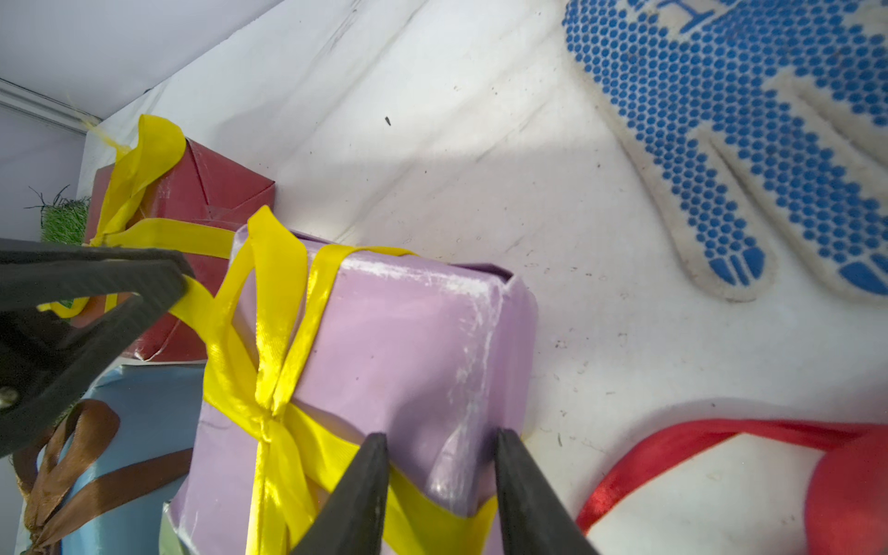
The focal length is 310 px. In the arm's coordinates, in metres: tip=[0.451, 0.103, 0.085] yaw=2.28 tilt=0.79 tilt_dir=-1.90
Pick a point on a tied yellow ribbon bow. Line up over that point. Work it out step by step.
Tied yellow ribbon bow: pixel (269, 383)
Going straight down, the gripper lands at: (440, 448)
Offset right in the picture: about -0.062 m
Offset up in the picture: about 0.015 m
Picture right, in the arm's axes = (cos(yaw), sin(yaw)) = (cos(2.28), sin(2.28)) = (-0.651, 0.759)
Picture up, in the arm's axes = (-sin(yaw), cos(yaw)) = (-0.759, -0.651)
Move = offset right * picture right + offset up * picture up = -0.062 * (-0.651, 0.759) + 0.015 * (-0.759, -0.651) = (0.029, -0.057) m
Goal = tip + move = (0.451, 0.103) + (0.029, -0.057) = (0.480, 0.046) m
Length of the move = sqrt(0.029^2 + (-0.057)^2) = 0.064 m
Lined up already (within 0.02 m)? 0.064 >= 0.02, so no
